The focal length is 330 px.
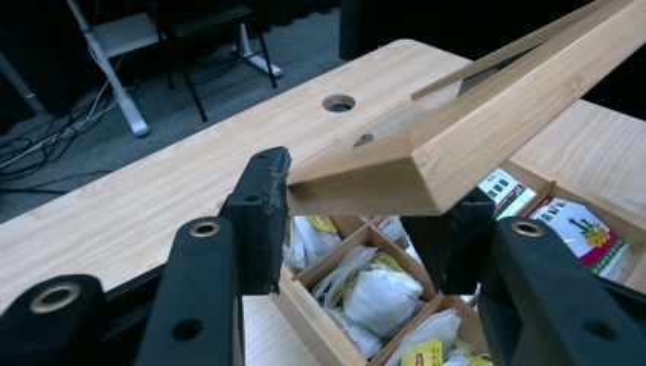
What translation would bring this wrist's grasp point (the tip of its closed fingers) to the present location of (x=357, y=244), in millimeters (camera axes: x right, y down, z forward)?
(20, 50, 135)

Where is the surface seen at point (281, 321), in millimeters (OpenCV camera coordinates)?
(-35, 114, 273)

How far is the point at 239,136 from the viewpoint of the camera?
45.4 centimetres

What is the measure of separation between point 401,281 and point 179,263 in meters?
0.180

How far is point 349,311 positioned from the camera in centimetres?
22.1

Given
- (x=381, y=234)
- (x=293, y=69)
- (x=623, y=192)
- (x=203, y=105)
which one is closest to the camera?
(x=381, y=234)

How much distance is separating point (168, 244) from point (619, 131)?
554 mm

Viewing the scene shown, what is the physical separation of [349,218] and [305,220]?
0.036m

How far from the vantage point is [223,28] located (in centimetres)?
149.3

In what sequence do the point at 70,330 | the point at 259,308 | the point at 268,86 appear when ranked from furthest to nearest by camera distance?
the point at 268,86, the point at 259,308, the point at 70,330

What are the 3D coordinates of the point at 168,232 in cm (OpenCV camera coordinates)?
(-16.1, 5.1, 34.4)

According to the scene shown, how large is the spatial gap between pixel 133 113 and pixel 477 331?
1860 millimetres

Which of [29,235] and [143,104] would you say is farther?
[143,104]

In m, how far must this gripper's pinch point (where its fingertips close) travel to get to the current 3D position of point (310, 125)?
0.362

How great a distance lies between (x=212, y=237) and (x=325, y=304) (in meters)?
0.156

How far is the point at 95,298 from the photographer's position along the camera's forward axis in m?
0.058

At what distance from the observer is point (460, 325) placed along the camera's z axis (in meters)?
0.209

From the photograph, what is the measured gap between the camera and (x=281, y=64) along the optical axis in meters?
2.059

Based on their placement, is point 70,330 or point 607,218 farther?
point 607,218

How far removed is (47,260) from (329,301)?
11.84 inches

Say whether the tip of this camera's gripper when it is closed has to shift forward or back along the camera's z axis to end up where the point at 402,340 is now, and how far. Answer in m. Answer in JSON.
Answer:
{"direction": "forward", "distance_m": 0.086}

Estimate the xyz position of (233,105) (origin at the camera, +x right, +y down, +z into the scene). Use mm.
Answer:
(-472, -408, 1745)

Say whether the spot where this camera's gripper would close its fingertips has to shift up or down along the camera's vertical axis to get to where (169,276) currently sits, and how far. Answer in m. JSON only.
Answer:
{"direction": "down", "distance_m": 0.022}

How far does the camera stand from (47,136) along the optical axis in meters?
1.617

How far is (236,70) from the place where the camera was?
6.651 ft

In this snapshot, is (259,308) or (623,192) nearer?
(259,308)

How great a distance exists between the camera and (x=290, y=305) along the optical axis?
0.223 metres
